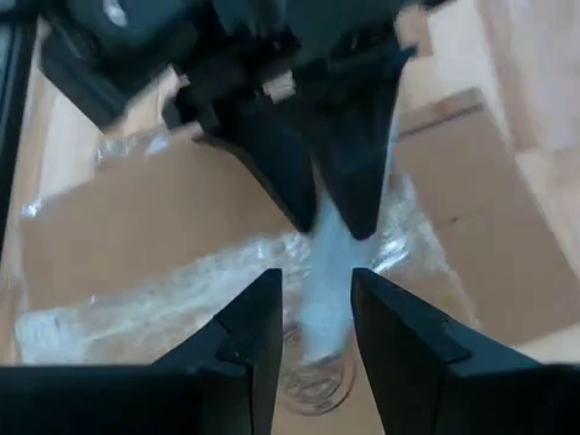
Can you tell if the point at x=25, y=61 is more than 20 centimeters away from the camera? Yes
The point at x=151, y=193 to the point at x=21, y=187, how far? Around 24.2 centimeters
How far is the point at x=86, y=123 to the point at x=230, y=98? Around 30.8 centimeters
